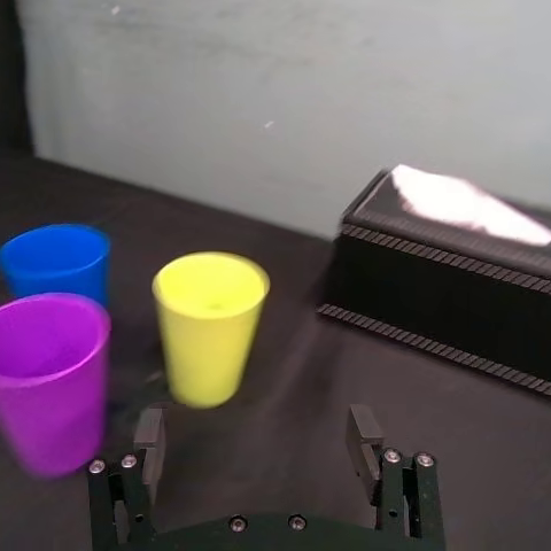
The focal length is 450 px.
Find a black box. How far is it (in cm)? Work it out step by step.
Position in the image: (483, 301)
Edges: (450, 359), (503, 200)
Size in the image = √((503 − 450)² + (359 − 200)²) = 168 px
Physical size ≈ 12.5 cm
Distance from the camera = focal length × physical size / size in the image = 450 × 12.5 / 168 = 33.5 cm
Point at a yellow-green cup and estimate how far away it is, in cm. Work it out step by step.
Position in the image: (211, 293)
Edges: (176, 399), (220, 253)
Size in the image = √((220 − 176)² + (399 − 253)²) = 152 px
Physical size ≈ 9.9 cm
Distance from the camera = focal length × physical size / size in the image = 450 × 9.9 / 152 = 29.3 cm
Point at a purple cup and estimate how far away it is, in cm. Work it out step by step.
Position in the image: (32, 358)
Edges: (10, 302), (99, 445)
Size in the image = √((99 − 10)² + (445 − 302)²) = 168 px
Physical size ≈ 9.1 cm
Distance from the camera = focal length × physical size / size in the image = 450 × 9.1 / 168 = 24.4 cm
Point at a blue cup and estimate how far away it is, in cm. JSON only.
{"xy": [57, 257], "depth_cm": 31.4}
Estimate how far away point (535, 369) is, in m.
0.31
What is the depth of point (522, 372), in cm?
31.4
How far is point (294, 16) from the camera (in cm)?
65.2
